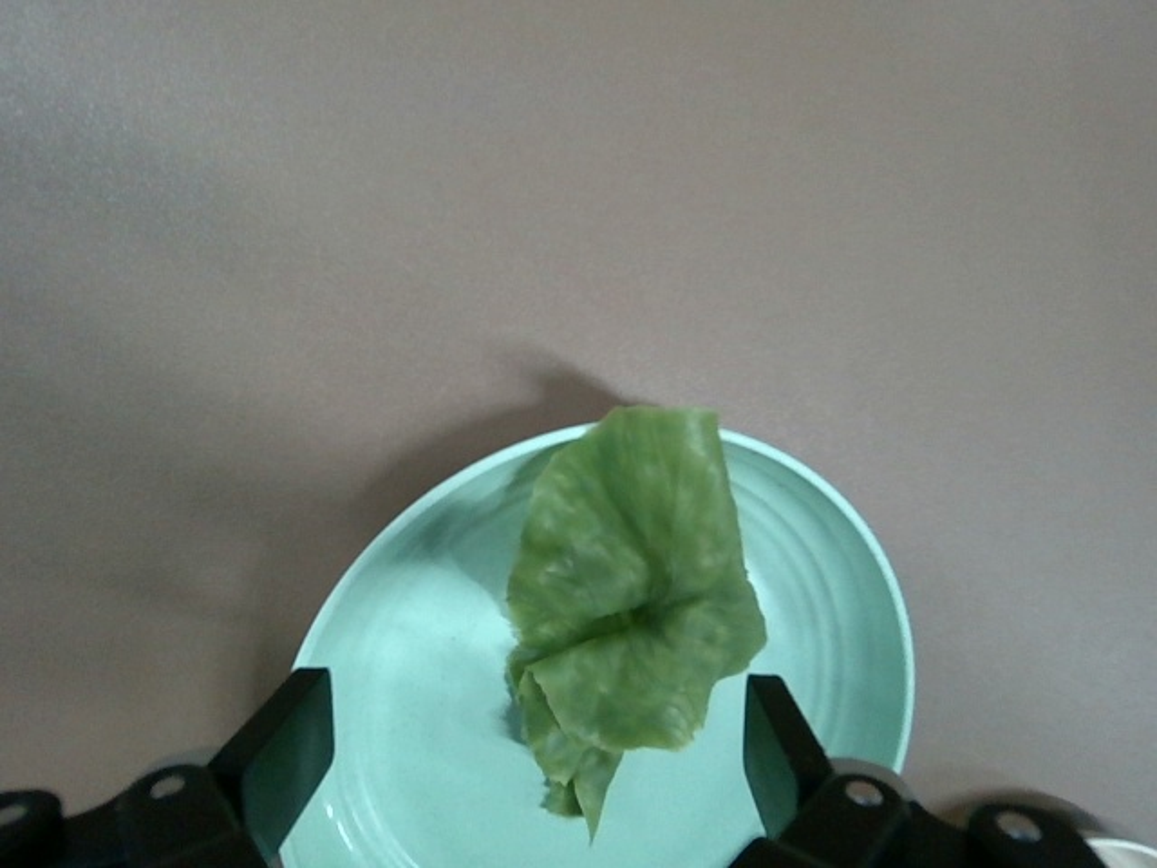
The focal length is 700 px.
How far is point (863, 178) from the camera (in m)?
0.227
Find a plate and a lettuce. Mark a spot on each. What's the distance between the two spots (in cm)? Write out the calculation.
Plate: at (431, 785), depth ≈ 20.8 cm
Lettuce: at (628, 592), depth ≈ 19.8 cm
Gap across the image ≈ 8.4 cm
Depth gap = 20.8 − 19.8 = 1.0 cm
Total distance = √(gap across the image² + depth gap²) = √(8.4² + 1.0²) = 8.5 cm
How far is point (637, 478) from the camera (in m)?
0.179
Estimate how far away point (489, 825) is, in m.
0.219
